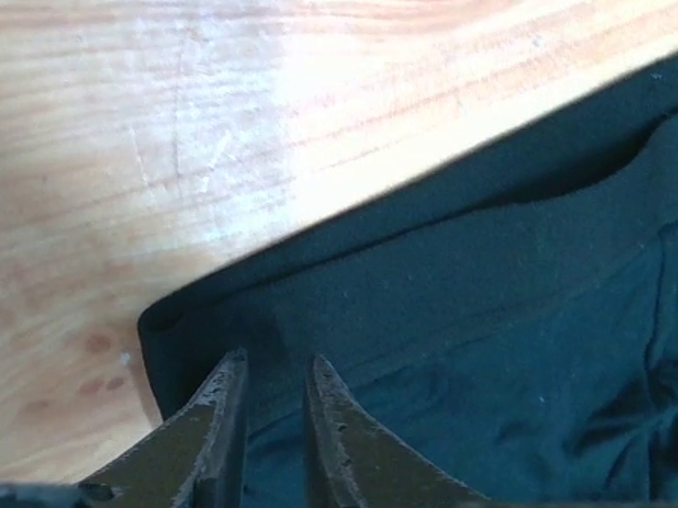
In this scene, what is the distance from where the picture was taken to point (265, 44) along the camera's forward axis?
12.9 centimetres

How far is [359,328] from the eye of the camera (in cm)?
16.4

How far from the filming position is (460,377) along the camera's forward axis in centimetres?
19.4

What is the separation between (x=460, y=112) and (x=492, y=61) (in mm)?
14

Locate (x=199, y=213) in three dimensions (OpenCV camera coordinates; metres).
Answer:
(-0.030, -0.008, 0.136)

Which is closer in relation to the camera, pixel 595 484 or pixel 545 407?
pixel 545 407

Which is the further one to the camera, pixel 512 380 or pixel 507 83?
pixel 512 380

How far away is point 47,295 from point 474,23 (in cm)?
11.0

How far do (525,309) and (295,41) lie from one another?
0.331 feet

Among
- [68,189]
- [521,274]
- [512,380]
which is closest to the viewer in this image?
[68,189]

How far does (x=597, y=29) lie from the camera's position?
0.563ft

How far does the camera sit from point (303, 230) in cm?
15.1

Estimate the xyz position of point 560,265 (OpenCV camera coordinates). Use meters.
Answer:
(0.061, 0.003, 0.188)

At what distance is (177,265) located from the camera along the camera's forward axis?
0.138 meters

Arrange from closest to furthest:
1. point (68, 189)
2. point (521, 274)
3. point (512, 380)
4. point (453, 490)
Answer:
point (453, 490) → point (68, 189) → point (521, 274) → point (512, 380)

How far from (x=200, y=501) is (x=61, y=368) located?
7.6cm

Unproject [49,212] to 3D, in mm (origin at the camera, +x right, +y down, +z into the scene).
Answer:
(-55, -8, 120)

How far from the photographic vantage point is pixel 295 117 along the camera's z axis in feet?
0.454

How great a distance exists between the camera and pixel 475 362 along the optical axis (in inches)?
7.63

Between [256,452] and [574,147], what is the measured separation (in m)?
0.116

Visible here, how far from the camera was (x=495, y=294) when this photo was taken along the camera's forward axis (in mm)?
181

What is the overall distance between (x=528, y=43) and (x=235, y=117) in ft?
0.249

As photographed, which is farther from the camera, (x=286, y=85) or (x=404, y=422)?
(x=404, y=422)
